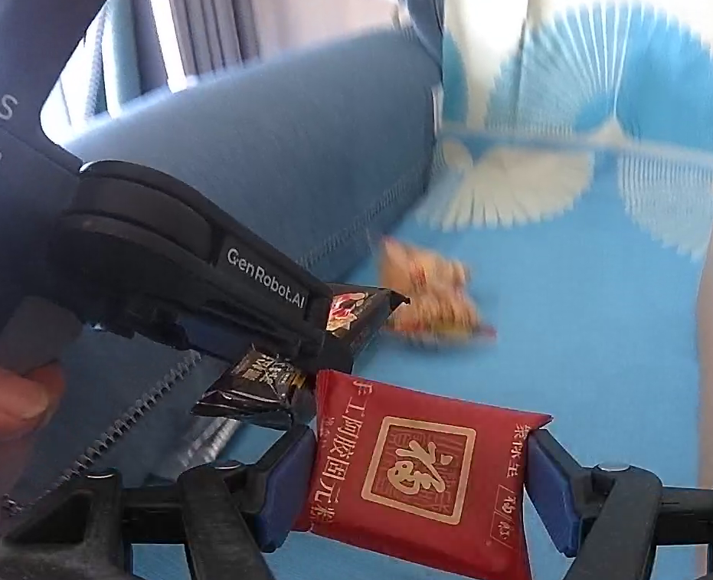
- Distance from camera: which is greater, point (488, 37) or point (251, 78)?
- point (488, 37)
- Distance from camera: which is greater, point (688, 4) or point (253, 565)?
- point (688, 4)
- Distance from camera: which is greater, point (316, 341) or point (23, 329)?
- point (316, 341)
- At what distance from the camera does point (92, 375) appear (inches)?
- 10.8 inches
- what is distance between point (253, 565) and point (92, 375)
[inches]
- 9.6 inches
